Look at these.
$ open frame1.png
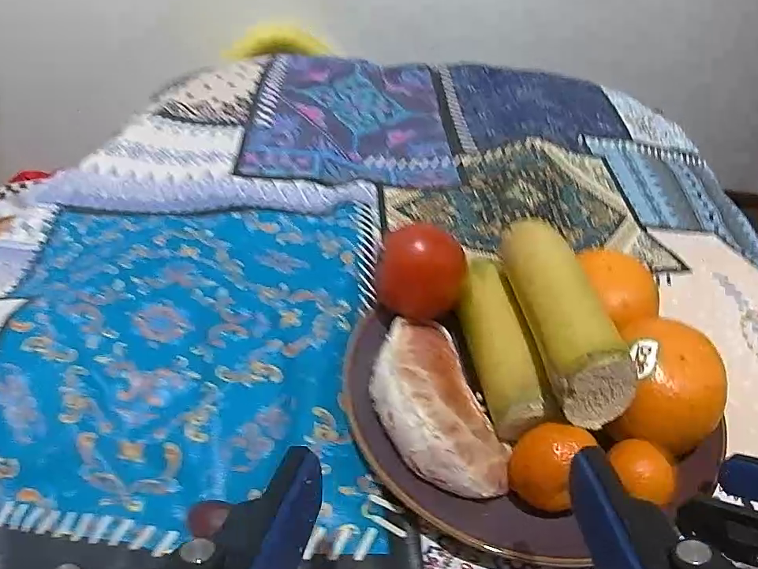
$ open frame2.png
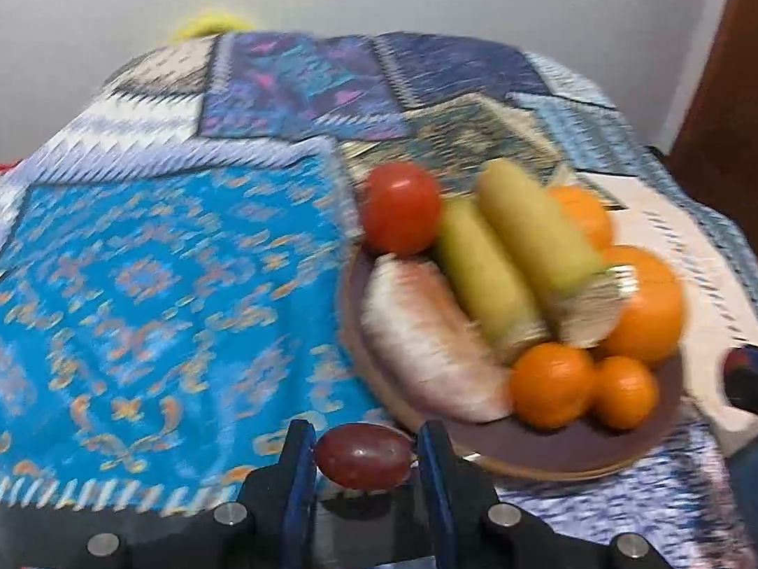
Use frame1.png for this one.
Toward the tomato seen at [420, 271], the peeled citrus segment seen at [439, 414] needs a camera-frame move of 1.0 cm left, 6.2 cm up and 4.2 cm forward.
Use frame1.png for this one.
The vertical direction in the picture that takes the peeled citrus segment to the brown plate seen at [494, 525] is down.
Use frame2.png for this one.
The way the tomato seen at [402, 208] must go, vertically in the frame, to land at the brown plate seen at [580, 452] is down.
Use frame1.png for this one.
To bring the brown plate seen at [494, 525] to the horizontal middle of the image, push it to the left.
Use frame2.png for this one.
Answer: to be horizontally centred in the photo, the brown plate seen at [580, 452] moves left.
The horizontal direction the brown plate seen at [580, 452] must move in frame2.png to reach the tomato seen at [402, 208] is left.
